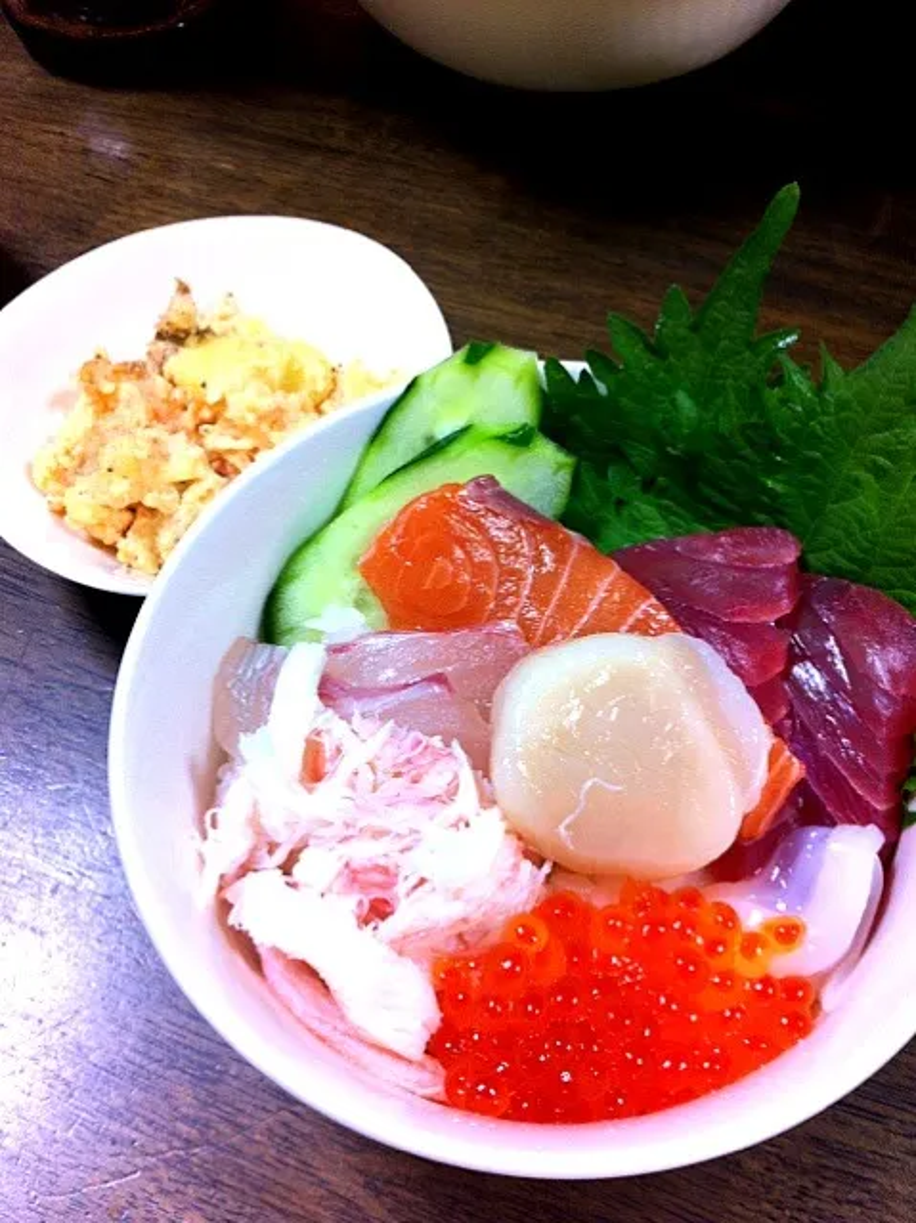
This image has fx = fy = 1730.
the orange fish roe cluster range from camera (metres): 0.285
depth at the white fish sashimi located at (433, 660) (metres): 0.318
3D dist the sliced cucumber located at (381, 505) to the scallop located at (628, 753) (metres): 0.074
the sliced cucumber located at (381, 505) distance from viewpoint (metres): 0.340
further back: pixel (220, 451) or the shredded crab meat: pixel (220, 451)
